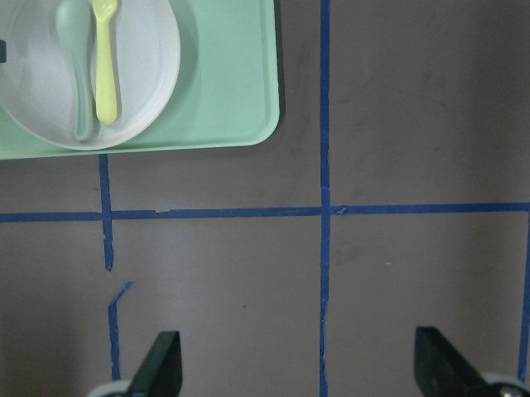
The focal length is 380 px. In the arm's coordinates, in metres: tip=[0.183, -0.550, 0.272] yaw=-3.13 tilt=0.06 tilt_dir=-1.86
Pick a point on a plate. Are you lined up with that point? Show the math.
Plate: at (148, 50)
Spot straight below the gripper: (275, 240)
Offset right in the picture: about -0.130 m
Offset up in the picture: about 0.209 m
Picture right, in the arm's axes = (cos(yaw), sin(yaw)) = (cos(-3.13), sin(-3.13)) = (-1.000, -0.012)
Picture up, in the arm's axes = (-sin(yaw), cos(yaw)) = (0.012, -1.000)
Move = offset right * picture right + offset up * picture up = -0.130 * (-1.000, -0.012) + 0.209 * (0.012, -1.000) = (0.133, -0.207) m
Target = tip + move = (0.183, -0.550) + (0.133, -0.207) = (0.316, -0.757) m
Distance to move = sqrt(0.133^2 + (-0.207)^2) = 0.246 m
Lined up (within 0.02 m)? 0.246 >= 0.02, so no
